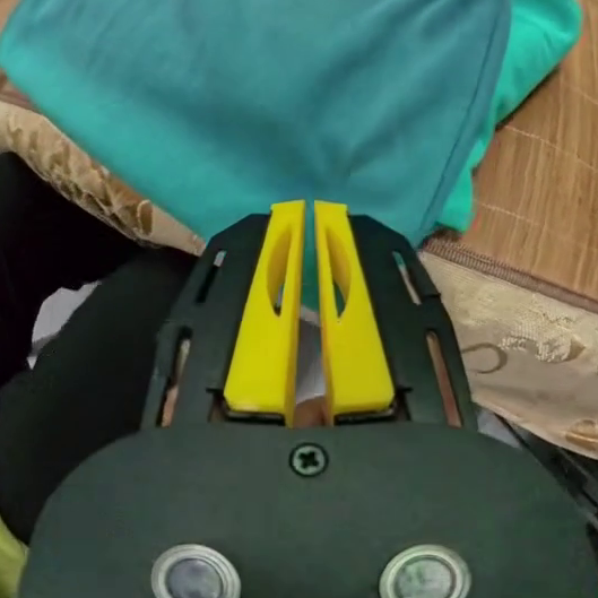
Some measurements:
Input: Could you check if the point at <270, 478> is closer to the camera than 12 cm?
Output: yes
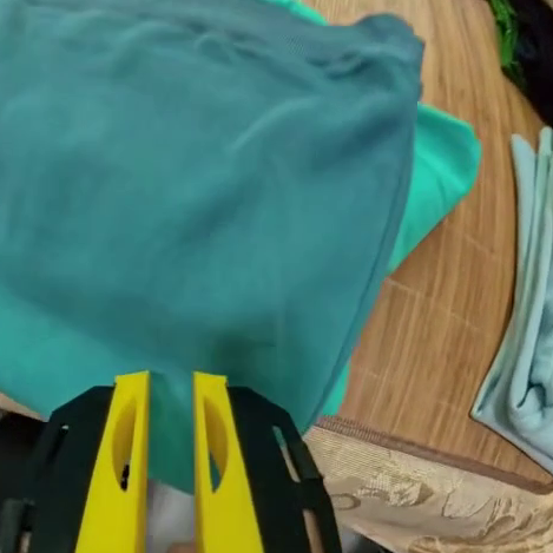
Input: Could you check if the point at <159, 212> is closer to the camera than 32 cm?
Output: yes
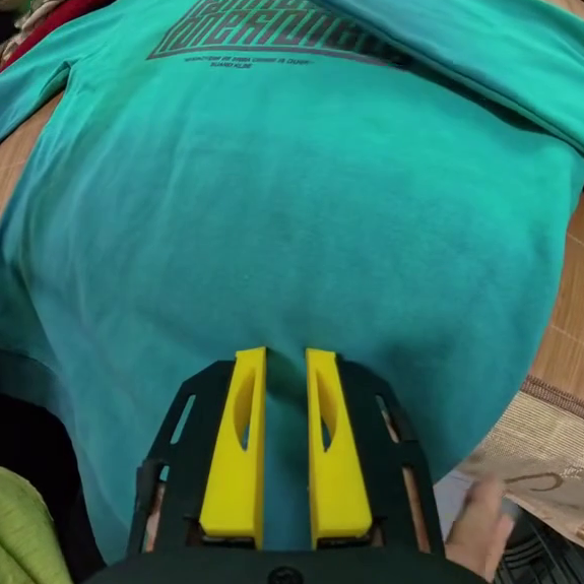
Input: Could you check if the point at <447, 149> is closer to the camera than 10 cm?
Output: no
